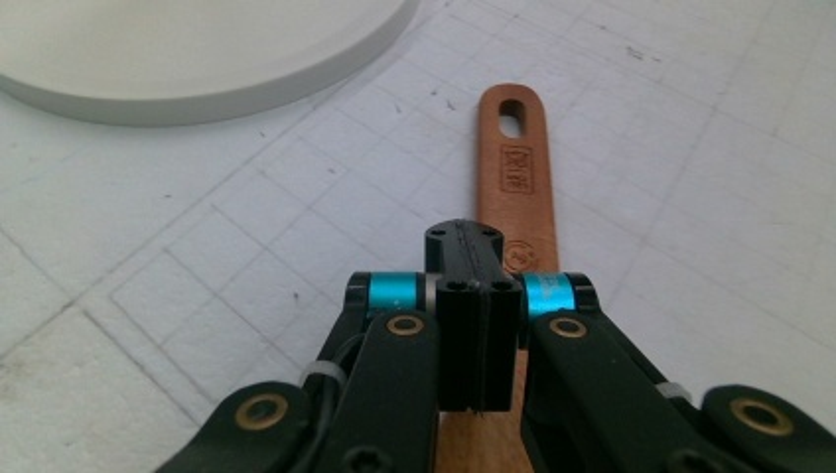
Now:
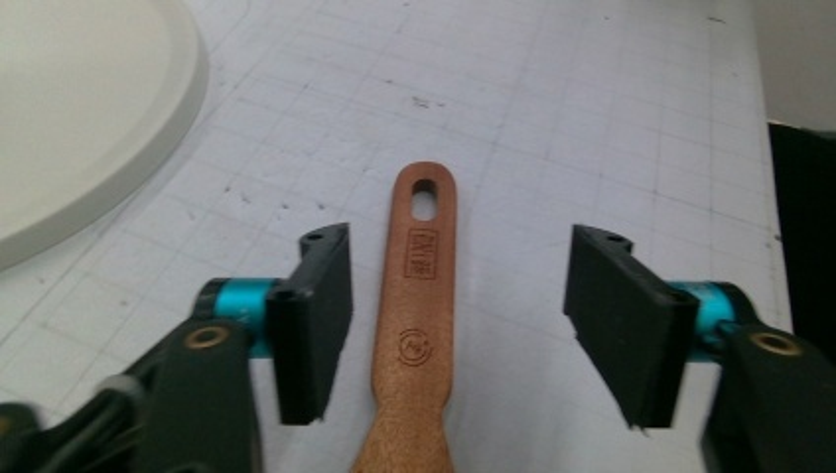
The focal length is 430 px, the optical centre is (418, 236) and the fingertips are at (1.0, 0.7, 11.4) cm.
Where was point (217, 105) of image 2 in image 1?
[429, 17]
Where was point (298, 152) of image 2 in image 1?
[505, 75]
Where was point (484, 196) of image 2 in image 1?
[698, 157]
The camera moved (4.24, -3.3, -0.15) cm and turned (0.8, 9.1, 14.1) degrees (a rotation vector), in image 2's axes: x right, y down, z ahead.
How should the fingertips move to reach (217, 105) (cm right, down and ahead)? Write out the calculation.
Match in image 1: (429, 17)
Lens distortion: small
With the camera's turn undone = (429, 17) rotated by (-0.8, -9.1, -14.1) degrees = (307, 33)
Disparity in x = 307 − 217 = 90 px
Pixels from centre = 307 − 418 = -111 px
Depth = (focal length × move right − pixels from centre × move ahead) ÷ disparity = (430 × 4.24 − (-111) × (-0.15)) ÷ 90 = (1823.2 − 16.65) ÷ 90 = 1806.55 ÷ 90 = 20.1 cm
Right of the camera = (x − centre x) × depth ÷ focal length = (217 − 418) × 20.1 ÷ 430 = -9.4 cm
Down from the camera = (y − centre y) × depth ÷ focal length = (105 − 236) × 20.1 ÷ 430 = -6.1 cm
Offset = (right, down, depth) − fingertips = (-9.4, -6.1, 20.1) − (1.0, 0.7, 11.4) = (-10.4, -6.8, 8.7) cm
Between the fingers? no
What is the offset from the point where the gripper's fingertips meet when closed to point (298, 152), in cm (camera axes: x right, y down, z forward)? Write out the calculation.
Match in image 1: (505, 75)
Lens distortion: small
With the camera's turn undone = (505, 75) rotated by (-0.8, -9.1, -14.1) degrees = (396, 76)
Disparity in x = 396 − 298 = 98 px
Pixels from centre = 396 − 418 = -22 px
Depth = (focal length × move right − pixels from centre × move ahead) ÷ disparity = (430 × 4.24 − (-22) × (-0.15)) ÷ 98 = (1823.2 − 3.3) ÷ 98 = 1819.9 ÷ 98 = 18.6 cm
Right of the camera = (x − centre x) × depth ÷ focal length = (298 − 418) × 18.6 ÷ 430 = -5.2 cm
Down from the camera = (y − centre y) × depth ÷ focal length = (152 − 236) × 18.6 ÷ 430 = -3.6 cm
Offset = (right, down, depth) − fingertips = (-5.2, -3.6, 18.6) − (1.0, 0.7, 11.4) = (-6.2, -4.3, 7.2) cm
Between the fingers? no
